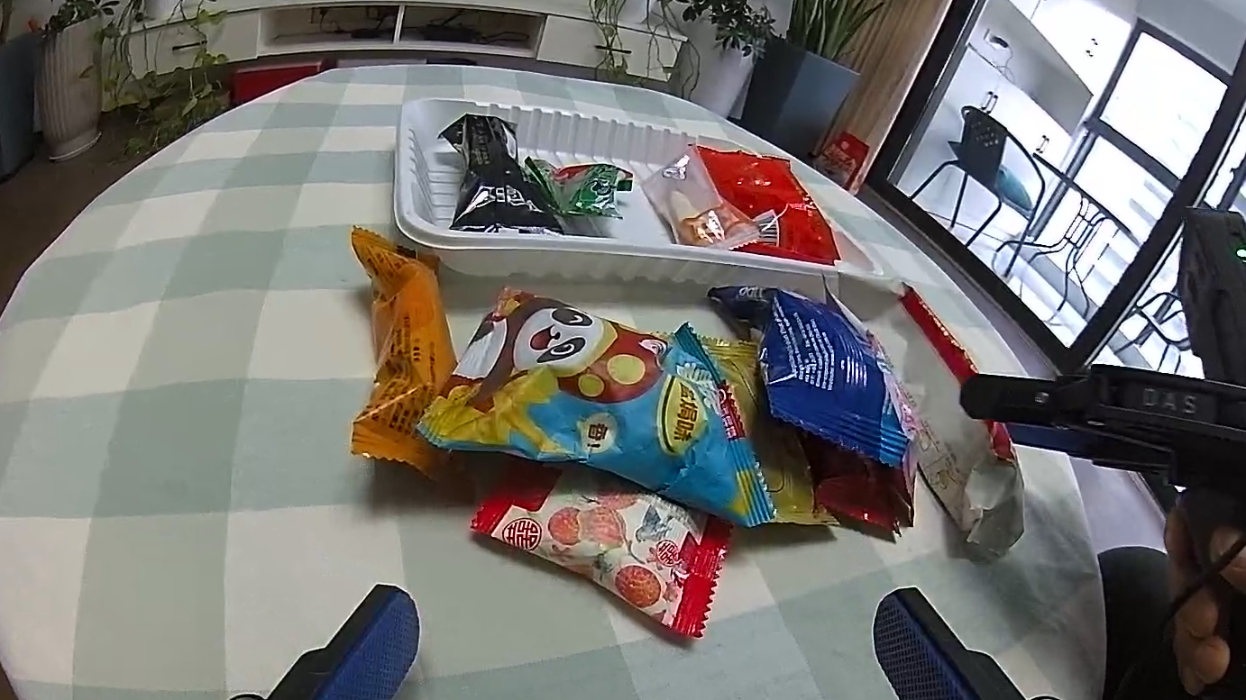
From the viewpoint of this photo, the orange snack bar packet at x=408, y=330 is 16 cm away.
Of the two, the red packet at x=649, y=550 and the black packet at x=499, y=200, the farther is the black packet.
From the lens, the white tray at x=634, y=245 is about 23 cm away.
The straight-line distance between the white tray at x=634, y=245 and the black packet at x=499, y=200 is 7 cm.
